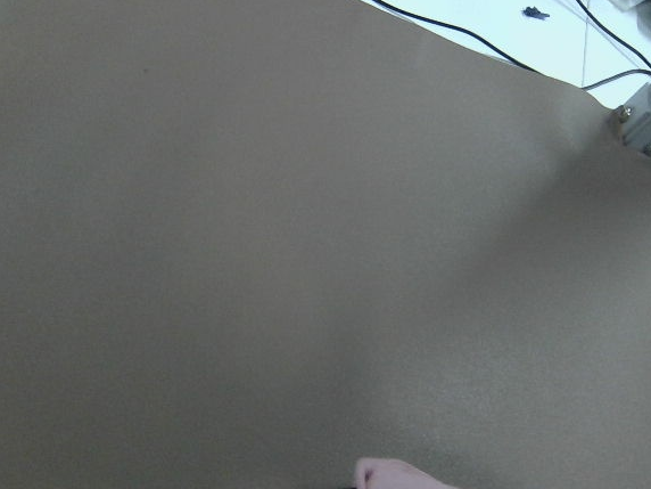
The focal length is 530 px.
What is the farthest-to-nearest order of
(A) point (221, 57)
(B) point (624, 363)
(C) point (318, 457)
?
(A) point (221, 57) → (B) point (624, 363) → (C) point (318, 457)

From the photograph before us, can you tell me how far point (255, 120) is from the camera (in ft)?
0.828

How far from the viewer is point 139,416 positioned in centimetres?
18.0

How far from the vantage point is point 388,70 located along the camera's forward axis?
29.1 centimetres

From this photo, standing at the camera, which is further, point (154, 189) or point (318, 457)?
point (154, 189)

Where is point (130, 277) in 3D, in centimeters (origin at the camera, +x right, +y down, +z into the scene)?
(-7.4, 1.3, 20.2)

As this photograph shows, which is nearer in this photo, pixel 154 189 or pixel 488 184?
pixel 154 189

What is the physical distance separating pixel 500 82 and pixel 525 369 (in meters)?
0.171

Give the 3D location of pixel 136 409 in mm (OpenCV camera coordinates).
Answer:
(-64, 56, 180)

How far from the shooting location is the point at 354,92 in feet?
0.907

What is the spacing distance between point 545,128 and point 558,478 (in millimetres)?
186

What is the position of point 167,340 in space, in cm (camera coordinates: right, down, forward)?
(-5.7, 3.5, 19.4)

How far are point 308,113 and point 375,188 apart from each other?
0.051 meters

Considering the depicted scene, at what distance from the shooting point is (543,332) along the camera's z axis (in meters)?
0.235

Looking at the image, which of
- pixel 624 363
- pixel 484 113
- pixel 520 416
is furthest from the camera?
pixel 484 113

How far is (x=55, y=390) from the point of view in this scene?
0.581 feet

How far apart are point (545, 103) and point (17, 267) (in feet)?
0.930

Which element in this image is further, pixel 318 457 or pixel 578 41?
pixel 578 41

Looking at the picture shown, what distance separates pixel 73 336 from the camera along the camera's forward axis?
18.6 cm

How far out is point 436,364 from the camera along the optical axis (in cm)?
21.5

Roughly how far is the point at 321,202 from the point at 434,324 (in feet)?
0.238

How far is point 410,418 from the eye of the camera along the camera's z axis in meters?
0.201

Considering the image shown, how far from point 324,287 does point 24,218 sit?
0.119m
